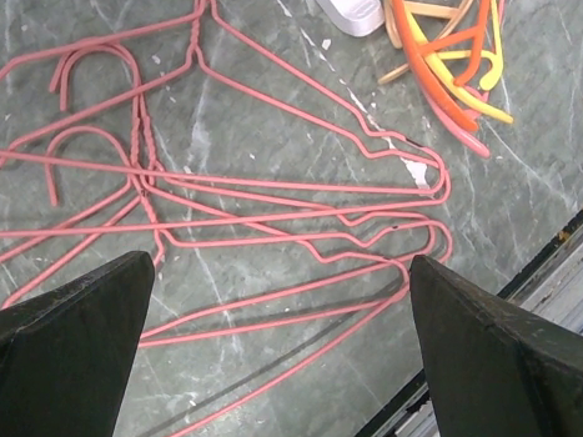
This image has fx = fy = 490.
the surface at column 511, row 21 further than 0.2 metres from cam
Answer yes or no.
Yes.
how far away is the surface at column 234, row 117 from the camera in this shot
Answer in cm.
Roughly 36.5 centimetres.
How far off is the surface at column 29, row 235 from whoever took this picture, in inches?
Roughly 13.0 inches.
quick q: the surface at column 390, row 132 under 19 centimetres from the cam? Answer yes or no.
No.
